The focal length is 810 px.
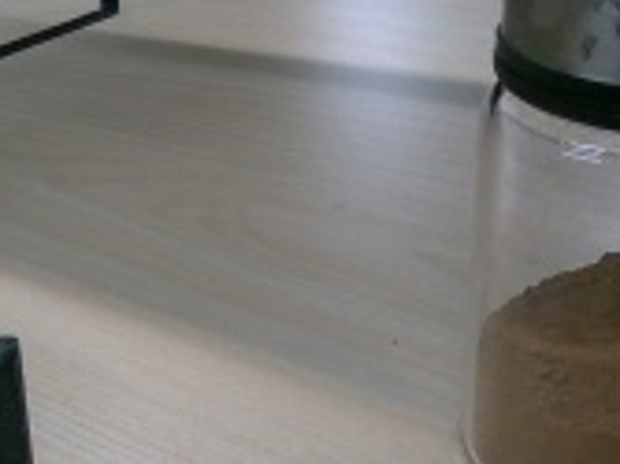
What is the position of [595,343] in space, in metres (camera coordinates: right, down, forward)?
(0.049, 0.019, 0.138)

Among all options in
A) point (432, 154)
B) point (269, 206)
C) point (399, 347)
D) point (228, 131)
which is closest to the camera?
point (399, 347)

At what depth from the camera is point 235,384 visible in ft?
0.693

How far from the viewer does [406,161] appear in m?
0.323

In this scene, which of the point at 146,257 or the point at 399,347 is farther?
the point at 146,257

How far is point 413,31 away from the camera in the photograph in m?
0.471

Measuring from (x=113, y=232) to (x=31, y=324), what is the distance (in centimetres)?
5.6

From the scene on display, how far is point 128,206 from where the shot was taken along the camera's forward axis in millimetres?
302

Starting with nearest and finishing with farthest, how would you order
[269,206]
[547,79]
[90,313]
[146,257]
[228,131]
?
[547,79] → [90,313] → [146,257] → [269,206] → [228,131]

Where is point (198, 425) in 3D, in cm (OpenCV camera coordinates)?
(-2.8, 4.8, 19.8)

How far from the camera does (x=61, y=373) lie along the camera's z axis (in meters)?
0.218

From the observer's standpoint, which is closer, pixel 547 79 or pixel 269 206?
pixel 547 79

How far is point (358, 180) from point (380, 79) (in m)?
0.110

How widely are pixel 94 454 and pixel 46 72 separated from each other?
0.303m

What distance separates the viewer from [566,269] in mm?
135

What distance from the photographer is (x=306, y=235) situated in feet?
0.909

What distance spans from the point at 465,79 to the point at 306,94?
0.078m

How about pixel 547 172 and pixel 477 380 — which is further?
pixel 477 380

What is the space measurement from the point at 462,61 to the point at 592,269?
309 millimetres

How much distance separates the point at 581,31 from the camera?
0.118 meters

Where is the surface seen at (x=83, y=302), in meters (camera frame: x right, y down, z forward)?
(-0.070, 0.022, 0.248)

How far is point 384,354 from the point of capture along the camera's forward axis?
21.8 centimetres

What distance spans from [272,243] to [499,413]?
126 mm
